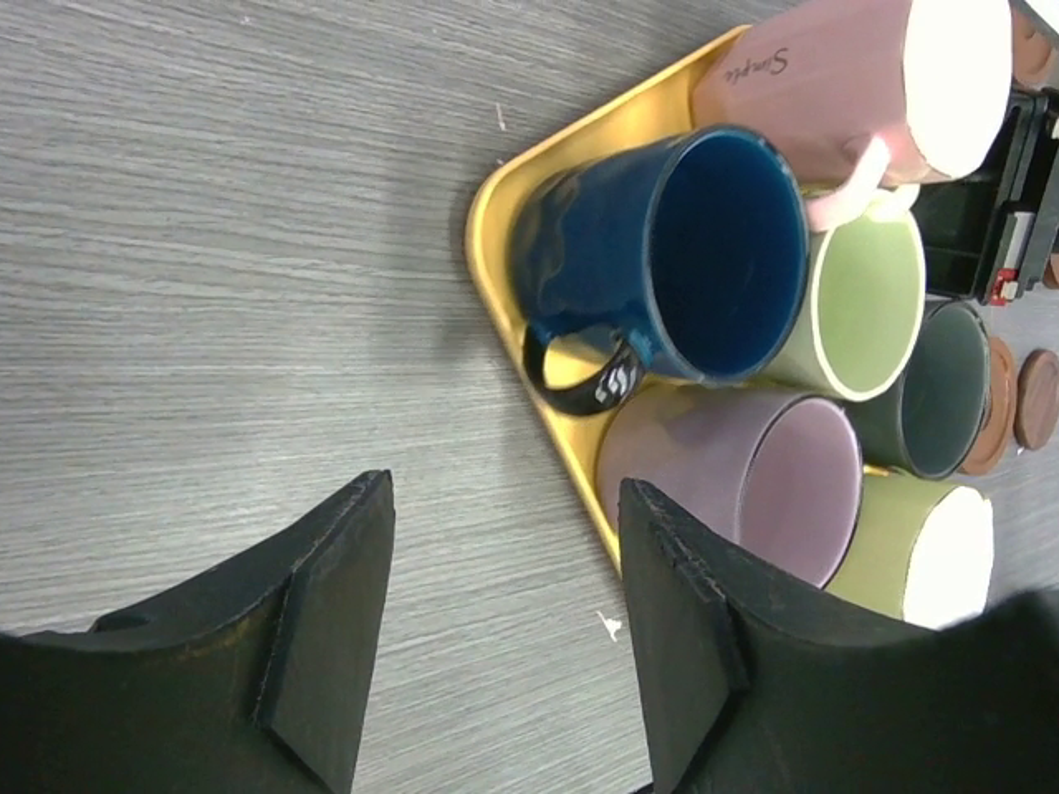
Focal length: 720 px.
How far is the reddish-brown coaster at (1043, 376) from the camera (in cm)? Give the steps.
Physical span ≈ 9.1 cm
Edges: (1038, 449), (1042, 350)
Apparent span = sqrt((1042 - 1038)^2 + (449 - 350)^2) = 99 px
Distance = focal length * physical span / apparent span = 720 * 9.1 / 99 = 66.2 cm
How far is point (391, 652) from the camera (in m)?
0.290
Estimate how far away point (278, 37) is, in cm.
23.7
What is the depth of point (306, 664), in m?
0.088
